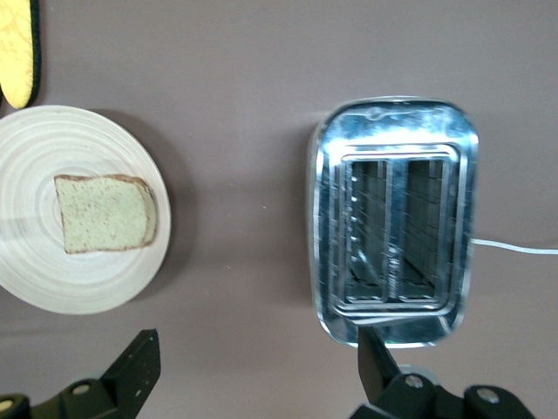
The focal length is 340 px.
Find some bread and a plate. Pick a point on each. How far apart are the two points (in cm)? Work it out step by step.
Bread: at (105, 214), depth ~ 48.1 cm
Plate: at (52, 284), depth ~ 52.2 cm
Offset in the image plane ~ 15.1 cm
Depth offset = 52.2 - 48.1 = 4.1 cm
Total distance = sqrt(offset in the image plane**2 + depth offset**2) = sqrt(15.1**2 + 4.1**2) = 15.6 cm
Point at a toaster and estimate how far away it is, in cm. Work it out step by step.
Position in the image: (394, 223)
Edge pixels: (391, 97), (395, 347)
Size in the image = sqrt((395 - 391)**2 + (347 - 97)**2) = 250 px
Physical size ~ 24.6 cm
Depth = focal length * physical size / size in the image = 340 * 24.6 / 250 = 33.5 cm
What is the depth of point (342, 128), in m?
0.31
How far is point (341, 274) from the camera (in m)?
0.33
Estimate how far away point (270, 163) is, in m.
0.49
